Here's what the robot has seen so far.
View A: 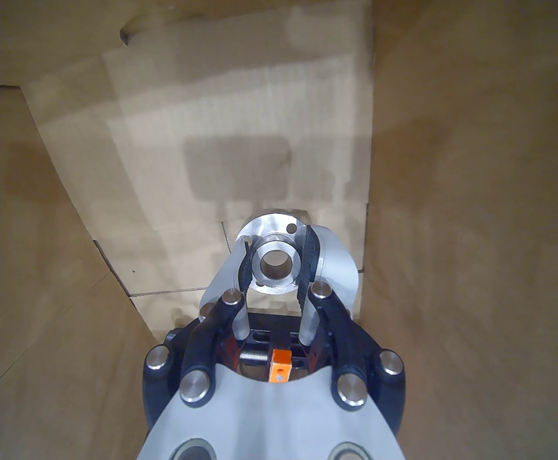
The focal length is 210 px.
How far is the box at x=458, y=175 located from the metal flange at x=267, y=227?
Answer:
3.7 inches
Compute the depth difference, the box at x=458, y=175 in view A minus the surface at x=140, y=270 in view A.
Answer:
-4.5 inches
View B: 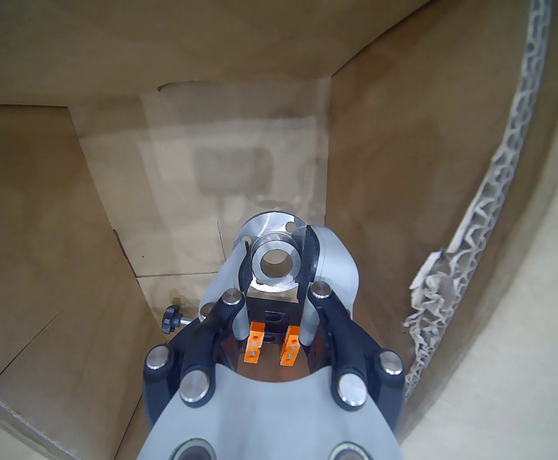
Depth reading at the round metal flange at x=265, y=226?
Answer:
5.0 inches
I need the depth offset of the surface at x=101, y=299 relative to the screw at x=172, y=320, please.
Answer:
-1.9 inches
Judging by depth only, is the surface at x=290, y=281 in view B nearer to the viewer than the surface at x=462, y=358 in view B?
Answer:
no
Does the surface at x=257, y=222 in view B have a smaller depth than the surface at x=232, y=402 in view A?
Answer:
no
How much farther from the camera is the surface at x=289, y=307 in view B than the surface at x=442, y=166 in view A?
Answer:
7.0 inches
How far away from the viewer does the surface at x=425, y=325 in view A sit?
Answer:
3.9 inches
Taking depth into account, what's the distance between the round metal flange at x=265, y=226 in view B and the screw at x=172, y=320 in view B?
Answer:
7.7 inches
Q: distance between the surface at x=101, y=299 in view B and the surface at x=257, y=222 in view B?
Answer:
7.3 inches
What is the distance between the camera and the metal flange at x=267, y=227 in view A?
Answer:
5.1 inches
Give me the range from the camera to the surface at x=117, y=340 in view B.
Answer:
8.3 inches
